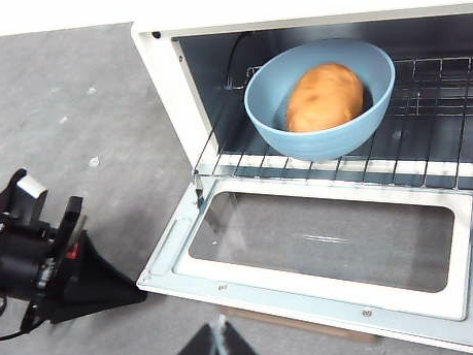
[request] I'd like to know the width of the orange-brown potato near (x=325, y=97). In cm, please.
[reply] about 6.1 centimeters
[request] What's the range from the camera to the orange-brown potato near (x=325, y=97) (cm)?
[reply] about 36.5 centimeters
